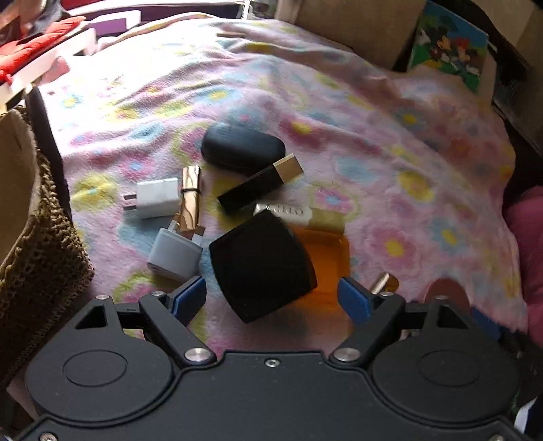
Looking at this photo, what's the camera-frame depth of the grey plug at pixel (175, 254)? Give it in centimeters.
17.1 centimeters
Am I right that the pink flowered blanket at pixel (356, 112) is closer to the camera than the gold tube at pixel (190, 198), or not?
nope
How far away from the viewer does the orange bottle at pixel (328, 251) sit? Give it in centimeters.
22.3 centimeters
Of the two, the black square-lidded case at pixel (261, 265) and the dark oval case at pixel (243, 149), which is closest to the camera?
the black square-lidded case
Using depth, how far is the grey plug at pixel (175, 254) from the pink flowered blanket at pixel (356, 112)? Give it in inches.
14.2 inches
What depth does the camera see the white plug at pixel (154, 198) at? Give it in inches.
8.2 inches
